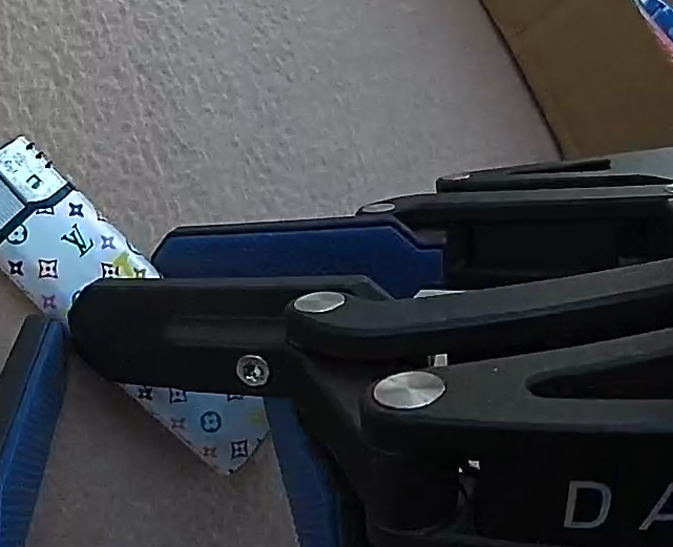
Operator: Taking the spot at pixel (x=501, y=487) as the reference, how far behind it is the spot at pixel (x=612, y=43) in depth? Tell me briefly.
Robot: Around 16.9 cm deeper.
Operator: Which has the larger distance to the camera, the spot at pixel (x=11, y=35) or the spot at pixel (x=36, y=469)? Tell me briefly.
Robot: The spot at pixel (x=11, y=35), by depth.
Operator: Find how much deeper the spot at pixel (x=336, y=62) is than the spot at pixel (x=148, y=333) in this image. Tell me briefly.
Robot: 9.0 cm farther.
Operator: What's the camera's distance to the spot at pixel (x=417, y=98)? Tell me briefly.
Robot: 21.6 cm or so.
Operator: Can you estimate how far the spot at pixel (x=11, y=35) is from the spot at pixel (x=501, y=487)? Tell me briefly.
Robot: I'd say 14.1 cm.
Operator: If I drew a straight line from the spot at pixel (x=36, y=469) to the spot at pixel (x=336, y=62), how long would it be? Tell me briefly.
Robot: Estimated: 15.2 cm.
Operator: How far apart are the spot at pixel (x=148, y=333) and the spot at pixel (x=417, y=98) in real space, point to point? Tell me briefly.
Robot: Around 14.3 cm.
